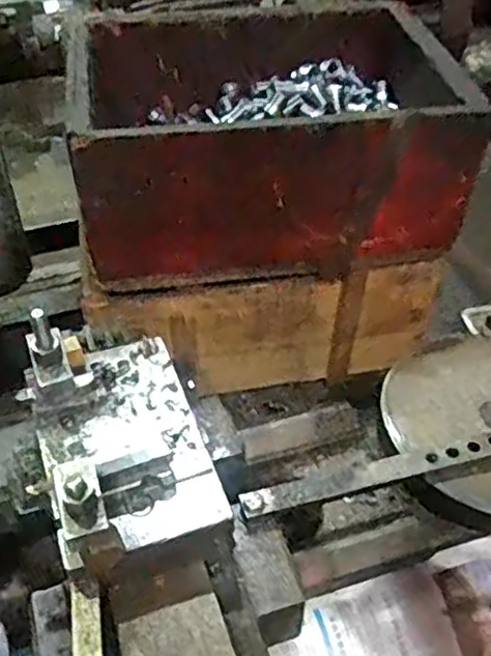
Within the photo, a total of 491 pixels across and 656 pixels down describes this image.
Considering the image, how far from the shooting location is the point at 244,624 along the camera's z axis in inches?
17.67

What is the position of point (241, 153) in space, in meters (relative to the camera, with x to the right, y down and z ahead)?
(-0.003, -0.142, 0.579)

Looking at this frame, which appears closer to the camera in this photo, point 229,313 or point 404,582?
point 404,582

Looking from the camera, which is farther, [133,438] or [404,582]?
[404,582]

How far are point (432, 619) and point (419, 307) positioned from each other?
30.5 cm

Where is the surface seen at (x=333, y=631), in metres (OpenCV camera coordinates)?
(0.071, 0.247, 0.556)

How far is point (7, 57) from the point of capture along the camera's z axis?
44.32 inches

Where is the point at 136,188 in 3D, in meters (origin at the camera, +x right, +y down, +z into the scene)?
(-0.091, -0.116, 0.582)

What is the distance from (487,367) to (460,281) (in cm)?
32.2

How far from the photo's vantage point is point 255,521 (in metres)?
0.507

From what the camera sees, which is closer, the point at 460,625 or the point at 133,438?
the point at 133,438

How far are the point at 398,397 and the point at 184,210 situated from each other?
0.243 metres

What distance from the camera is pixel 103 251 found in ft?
1.999

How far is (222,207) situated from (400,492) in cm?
28.5

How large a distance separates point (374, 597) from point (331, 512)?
8.3 cm

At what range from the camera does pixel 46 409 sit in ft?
1.640

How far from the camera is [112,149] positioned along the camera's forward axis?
0.560 m

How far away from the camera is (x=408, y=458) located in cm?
54.8

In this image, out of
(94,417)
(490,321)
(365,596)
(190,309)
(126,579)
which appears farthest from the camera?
(490,321)

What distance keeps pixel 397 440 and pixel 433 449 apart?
0.029 meters

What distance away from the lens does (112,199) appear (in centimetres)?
58.3

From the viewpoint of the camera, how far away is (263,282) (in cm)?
68.0

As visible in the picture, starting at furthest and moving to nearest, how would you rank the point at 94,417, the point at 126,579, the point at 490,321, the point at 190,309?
the point at 490,321 > the point at 190,309 > the point at 94,417 > the point at 126,579
